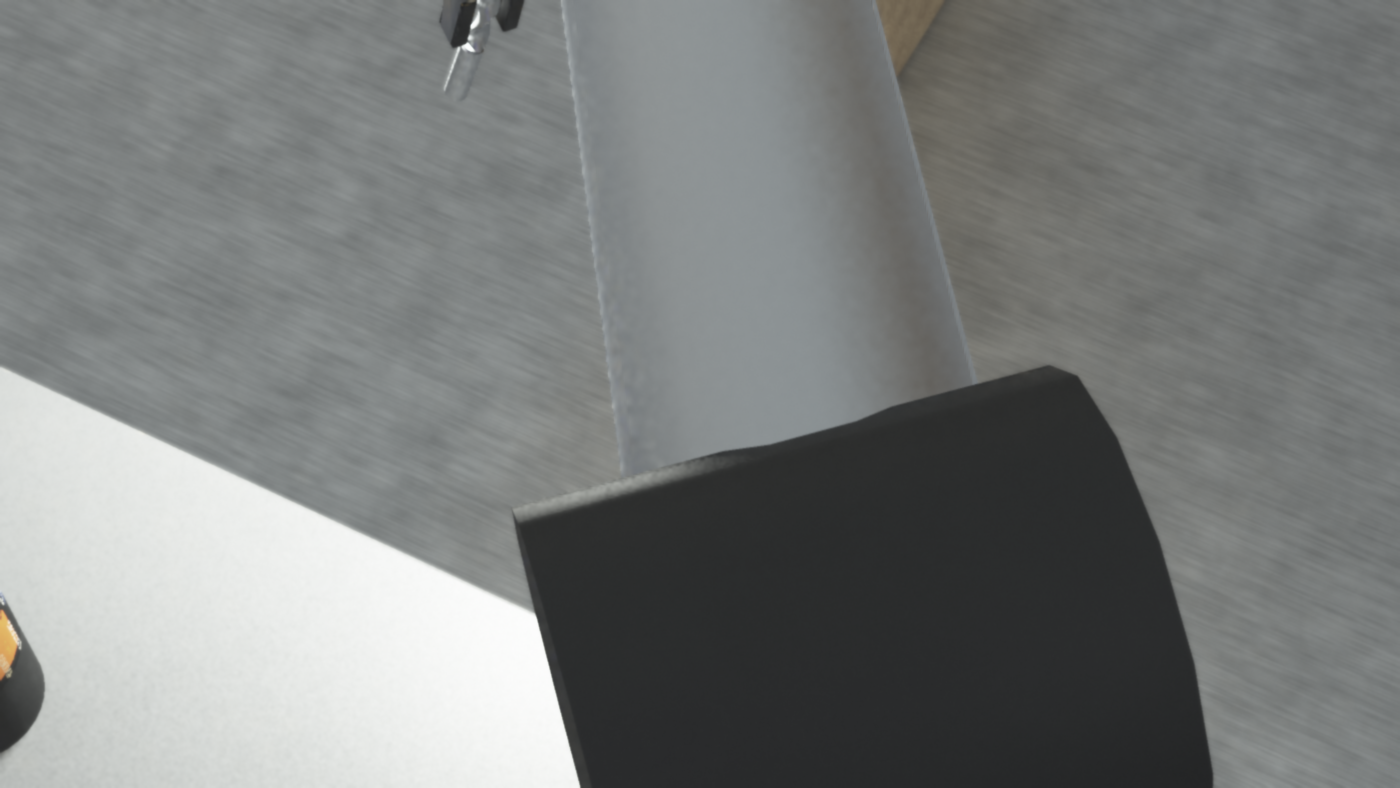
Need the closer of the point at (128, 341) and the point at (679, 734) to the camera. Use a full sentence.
Looking at the point at (128, 341) and the point at (679, 734), what sits nearer the lens is the point at (679, 734).
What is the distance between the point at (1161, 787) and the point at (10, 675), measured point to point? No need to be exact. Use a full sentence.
The 3D distance between the point at (1161, 787) and the point at (10, 675) comes to 811 millimetres.
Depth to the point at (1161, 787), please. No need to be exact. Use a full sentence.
Along the camera's viewing axis, the point at (1161, 787) is 443 millimetres out.
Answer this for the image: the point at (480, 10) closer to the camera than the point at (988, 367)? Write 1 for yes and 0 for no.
1
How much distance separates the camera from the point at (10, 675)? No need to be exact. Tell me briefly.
The depth of the point at (10, 675) is 1176 millimetres.
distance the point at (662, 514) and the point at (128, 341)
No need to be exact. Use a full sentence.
The point at (662, 514) and the point at (128, 341) are 2015 millimetres apart.
